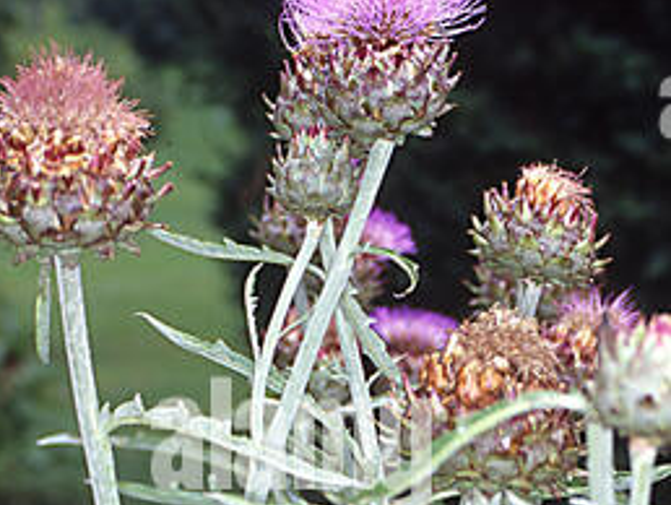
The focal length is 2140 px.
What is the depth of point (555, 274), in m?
0.840
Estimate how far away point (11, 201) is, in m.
0.737
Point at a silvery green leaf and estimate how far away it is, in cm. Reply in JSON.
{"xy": [214, 352], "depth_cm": 77.3}
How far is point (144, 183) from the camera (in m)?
0.751
